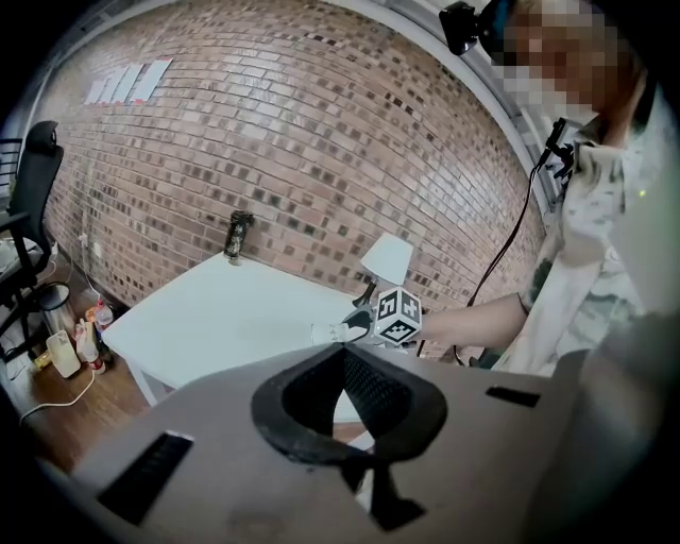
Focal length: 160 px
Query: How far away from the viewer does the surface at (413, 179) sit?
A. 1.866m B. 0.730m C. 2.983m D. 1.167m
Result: B
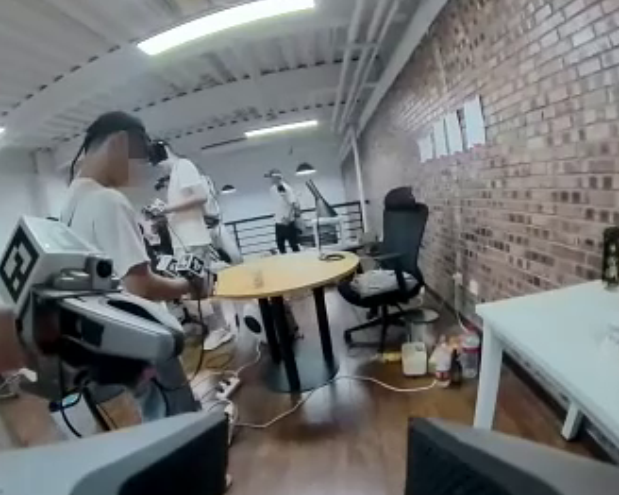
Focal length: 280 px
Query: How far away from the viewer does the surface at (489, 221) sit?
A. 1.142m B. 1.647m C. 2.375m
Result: B
